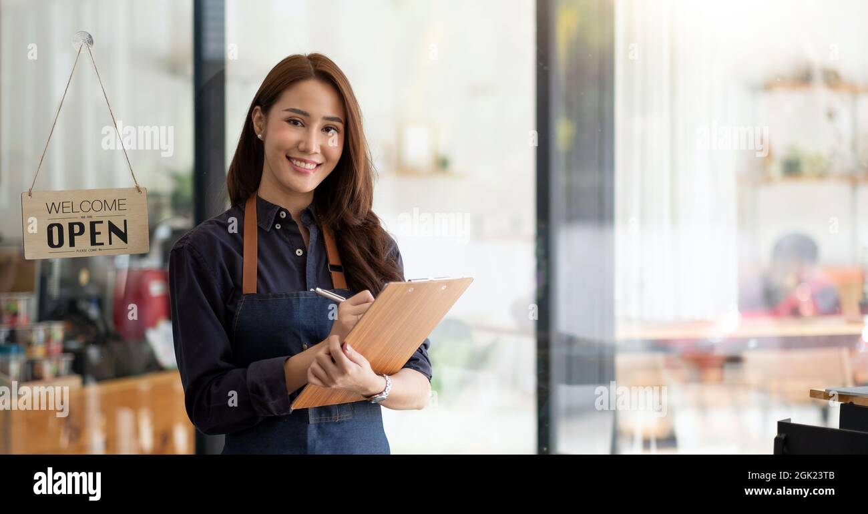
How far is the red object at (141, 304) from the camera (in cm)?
272.5
